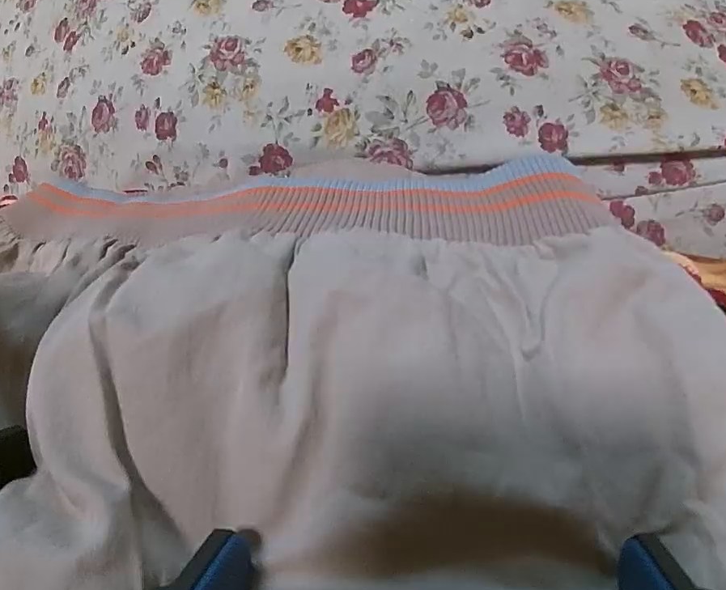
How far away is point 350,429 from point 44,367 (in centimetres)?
9.0

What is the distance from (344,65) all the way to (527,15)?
0.124 m

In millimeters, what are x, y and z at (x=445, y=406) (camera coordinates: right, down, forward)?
(20, 28, 120)

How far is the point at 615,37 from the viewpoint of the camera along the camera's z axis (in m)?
0.272

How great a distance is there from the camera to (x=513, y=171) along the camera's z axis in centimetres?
21.1

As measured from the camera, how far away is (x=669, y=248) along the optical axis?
28.3 cm

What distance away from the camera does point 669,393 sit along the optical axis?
0.388 ft

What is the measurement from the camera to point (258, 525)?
0.110 m

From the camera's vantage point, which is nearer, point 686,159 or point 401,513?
point 401,513

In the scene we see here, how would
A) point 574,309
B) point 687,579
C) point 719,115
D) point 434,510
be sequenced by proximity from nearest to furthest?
point 687,579
point 434,510
point 574,309
point 719,115

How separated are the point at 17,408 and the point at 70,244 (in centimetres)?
9.2

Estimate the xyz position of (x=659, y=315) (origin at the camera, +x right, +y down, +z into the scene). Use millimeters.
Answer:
(93, 3, 137)

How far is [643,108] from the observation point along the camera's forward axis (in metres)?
0.267

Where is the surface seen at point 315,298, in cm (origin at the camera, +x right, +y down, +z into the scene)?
(-1.4, 0.1, 14.4)

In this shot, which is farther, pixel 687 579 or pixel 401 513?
pixel 401 513

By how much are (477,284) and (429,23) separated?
223 mm

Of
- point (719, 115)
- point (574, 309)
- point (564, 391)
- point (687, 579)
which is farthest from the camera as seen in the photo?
point (719, 115)

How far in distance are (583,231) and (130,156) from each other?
0.319m

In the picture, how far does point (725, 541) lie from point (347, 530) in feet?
0.293

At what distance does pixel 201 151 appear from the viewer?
0.333 m

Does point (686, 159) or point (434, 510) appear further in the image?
point (686, 159)

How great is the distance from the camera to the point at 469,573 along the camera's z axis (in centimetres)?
9.5

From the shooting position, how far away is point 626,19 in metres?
0.273
